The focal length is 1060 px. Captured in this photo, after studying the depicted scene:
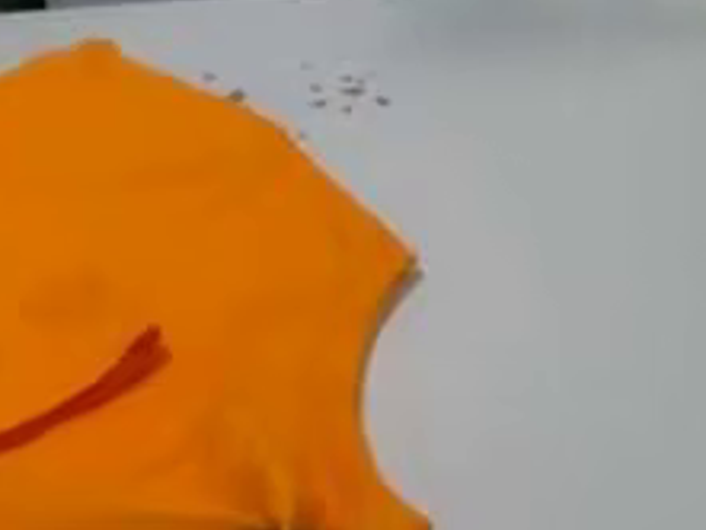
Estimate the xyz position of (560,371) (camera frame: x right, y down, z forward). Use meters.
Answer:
(0.060, 0.032, 0.321)

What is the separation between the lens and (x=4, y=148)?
0.461m

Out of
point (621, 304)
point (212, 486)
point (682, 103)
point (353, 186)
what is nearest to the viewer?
point (212, 486)

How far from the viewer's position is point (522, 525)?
268mm

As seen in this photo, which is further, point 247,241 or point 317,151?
point 317,151

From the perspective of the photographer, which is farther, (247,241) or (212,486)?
(247,241)

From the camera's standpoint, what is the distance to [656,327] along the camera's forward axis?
0.339m

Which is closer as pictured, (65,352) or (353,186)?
(65,352)

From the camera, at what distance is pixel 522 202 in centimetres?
41.0

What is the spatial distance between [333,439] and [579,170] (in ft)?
0.610

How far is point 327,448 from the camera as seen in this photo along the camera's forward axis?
0.288 meters

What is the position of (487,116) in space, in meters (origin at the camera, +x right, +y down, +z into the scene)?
(0.057, -0.064, 0.476)

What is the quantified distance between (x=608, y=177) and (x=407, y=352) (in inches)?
5.49

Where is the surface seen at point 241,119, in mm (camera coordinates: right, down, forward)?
(-51, -64, 475)

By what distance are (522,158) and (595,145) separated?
3.1 cm

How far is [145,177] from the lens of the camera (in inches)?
17.02

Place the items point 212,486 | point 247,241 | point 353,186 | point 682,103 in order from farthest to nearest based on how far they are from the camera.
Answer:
1. point 682,103
2. point 353,186
3. point 247,241
4. point 212,486

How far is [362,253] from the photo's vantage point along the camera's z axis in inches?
14.78

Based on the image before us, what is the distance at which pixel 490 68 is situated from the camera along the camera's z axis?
0.523 meters

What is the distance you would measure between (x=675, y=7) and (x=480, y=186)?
22.7 cm

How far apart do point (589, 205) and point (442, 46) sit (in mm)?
175

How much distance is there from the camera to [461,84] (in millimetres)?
509

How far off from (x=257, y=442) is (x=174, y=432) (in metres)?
0.025
